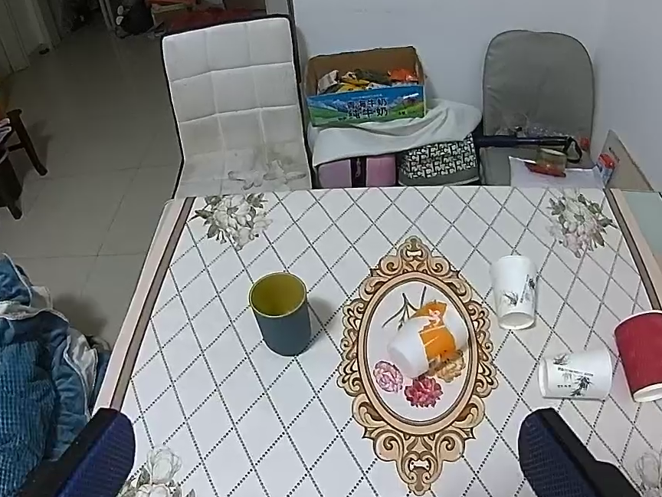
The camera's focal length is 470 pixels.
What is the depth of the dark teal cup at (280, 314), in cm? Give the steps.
Physical size ≈ 11.1 cm
Endpoints: (275, 273), (285, 355)
Size in pixels = √((285 − 275)² + (355 − 273)²) = 83 px
Distance from the camera = focal length × physical size / size in pixels = 470 × 11.1 / 83 = 62.9 cm
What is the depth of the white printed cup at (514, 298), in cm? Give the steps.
Physical size ≈ 10.3 cm
Endpoints: (514, 255), (514, 329)
Size in pixels = 329 − 255 = 74 px
Distance from the camera = focal length × physical size / size in pixels = 470 × 10.3 / 74 = 65.4 cm
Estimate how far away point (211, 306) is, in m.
0.70
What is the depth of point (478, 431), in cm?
54.1
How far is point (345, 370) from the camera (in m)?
0.61
